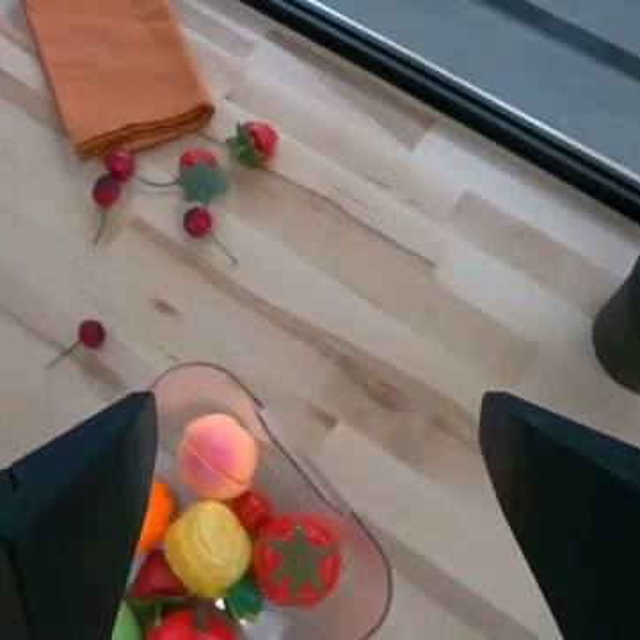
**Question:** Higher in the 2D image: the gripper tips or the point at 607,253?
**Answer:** The point at 607,253

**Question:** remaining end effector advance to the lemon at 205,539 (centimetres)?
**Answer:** Around 17.6 centimetres

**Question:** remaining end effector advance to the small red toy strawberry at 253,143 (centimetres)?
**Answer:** Around 38.0 centimetres

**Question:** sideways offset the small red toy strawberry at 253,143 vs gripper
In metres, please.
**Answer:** Left 0.033 metres

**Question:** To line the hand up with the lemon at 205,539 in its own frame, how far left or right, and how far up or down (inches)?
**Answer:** Left 2.2 inches; down 7.3 inches

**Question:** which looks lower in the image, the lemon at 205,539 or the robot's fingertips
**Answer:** The lemon at 205,539

